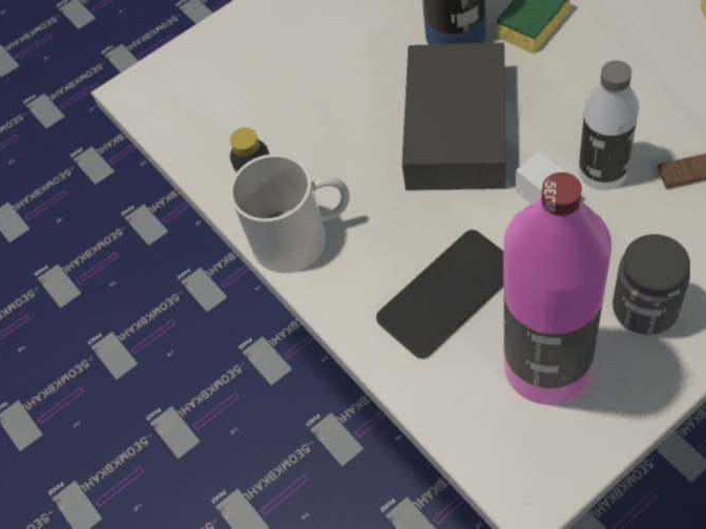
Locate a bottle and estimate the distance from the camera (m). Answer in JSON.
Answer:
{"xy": [608, 128], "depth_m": 1.031}

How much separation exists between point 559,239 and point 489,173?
346 millimetres

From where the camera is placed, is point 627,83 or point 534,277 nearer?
point 534,277

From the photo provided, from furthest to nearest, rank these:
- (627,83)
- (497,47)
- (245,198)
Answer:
(497,47)
(245,198)
(627,83)

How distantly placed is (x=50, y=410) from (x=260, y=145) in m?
1.219

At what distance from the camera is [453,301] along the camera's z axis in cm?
106.7

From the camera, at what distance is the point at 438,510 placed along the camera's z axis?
191.4 centimetres

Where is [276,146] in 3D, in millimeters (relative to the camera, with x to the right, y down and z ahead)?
(-90, -140, 1215)

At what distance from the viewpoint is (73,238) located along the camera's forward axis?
92.56 inches

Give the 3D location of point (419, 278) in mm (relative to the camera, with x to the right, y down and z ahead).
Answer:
(71, 15, 1086)

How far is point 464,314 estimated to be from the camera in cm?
105.7

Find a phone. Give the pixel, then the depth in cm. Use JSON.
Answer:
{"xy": [444, 294], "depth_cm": 107.3}

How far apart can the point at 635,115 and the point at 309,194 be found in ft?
1.124

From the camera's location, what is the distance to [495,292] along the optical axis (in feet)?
3.517

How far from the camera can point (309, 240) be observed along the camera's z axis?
1.090m

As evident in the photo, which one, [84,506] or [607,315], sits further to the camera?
[84,506]

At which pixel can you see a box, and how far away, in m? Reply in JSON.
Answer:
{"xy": [455, 118], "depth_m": 1.138}

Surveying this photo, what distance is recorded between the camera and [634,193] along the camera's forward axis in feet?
3.663

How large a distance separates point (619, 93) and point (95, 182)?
5.478ft

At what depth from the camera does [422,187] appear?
114.9 cm
